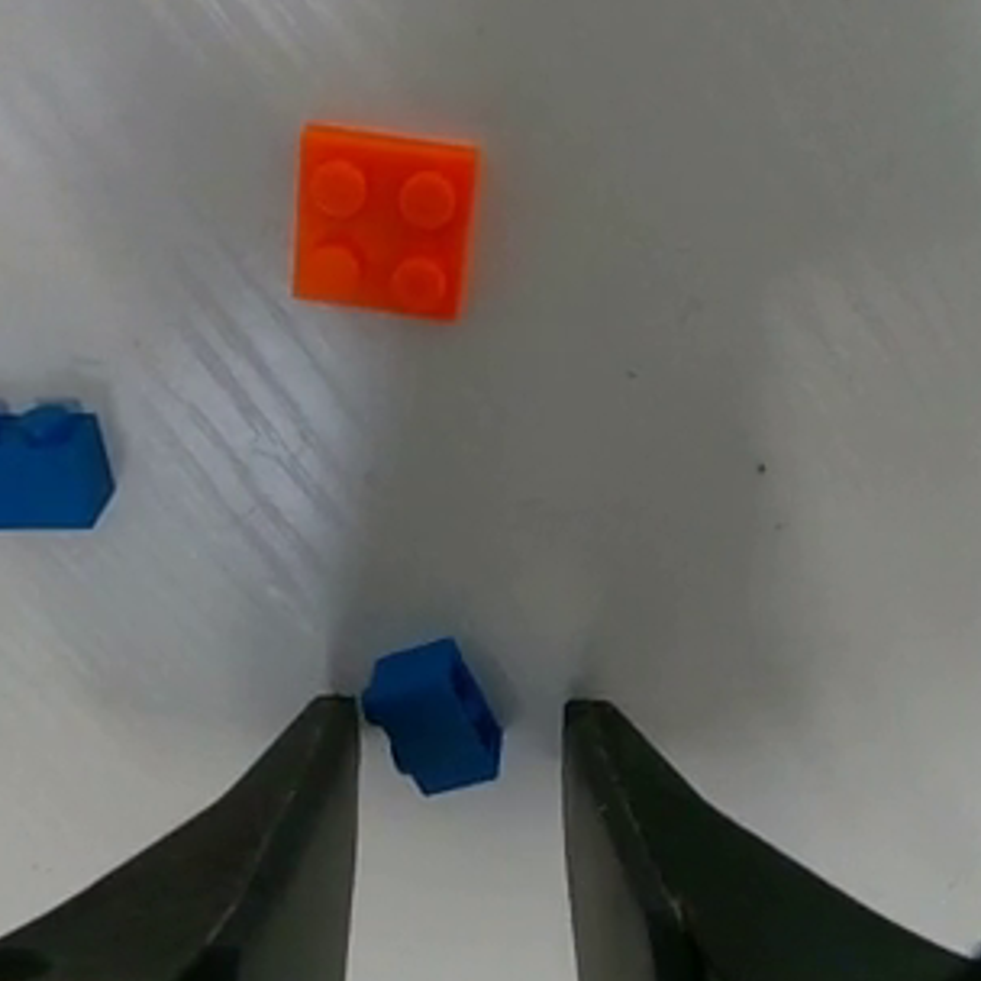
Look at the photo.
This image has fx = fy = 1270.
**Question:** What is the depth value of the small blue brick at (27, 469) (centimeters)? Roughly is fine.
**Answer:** 13 centimeters

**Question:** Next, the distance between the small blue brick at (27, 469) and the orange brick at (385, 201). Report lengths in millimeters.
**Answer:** 46 millimeters

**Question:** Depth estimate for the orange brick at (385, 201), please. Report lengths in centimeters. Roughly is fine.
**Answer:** 11 centimeters

